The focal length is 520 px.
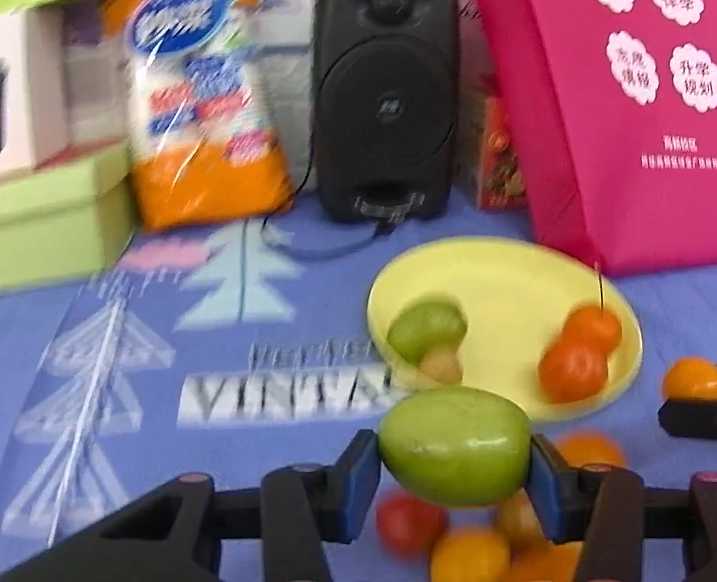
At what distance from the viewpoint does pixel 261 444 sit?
26.3 centimetres

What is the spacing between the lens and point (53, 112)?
0.43 m

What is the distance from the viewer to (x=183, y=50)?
416 millimetres

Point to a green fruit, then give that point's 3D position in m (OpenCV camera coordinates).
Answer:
[454, 447], at (0.024, 0.040, 0.126)

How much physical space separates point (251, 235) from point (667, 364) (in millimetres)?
357

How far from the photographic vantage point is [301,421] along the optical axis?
279 mm

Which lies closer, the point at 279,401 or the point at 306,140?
the point at 279,401

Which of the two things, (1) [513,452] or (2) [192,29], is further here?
(2) [192,29]

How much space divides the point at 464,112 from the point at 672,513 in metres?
0.49

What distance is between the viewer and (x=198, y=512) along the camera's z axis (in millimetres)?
84

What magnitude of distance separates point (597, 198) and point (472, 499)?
12.29 inches

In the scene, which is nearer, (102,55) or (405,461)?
(405,461)

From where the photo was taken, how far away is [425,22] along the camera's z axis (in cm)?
39.6

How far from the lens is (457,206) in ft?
1.66

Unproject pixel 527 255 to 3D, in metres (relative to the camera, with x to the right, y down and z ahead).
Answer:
(0.134, -0.029, 0.398)

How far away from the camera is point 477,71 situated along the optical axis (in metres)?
0.50

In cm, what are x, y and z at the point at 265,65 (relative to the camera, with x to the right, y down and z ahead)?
(-10.6, -23.7, 50.7)

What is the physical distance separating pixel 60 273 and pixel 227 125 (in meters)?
0.20
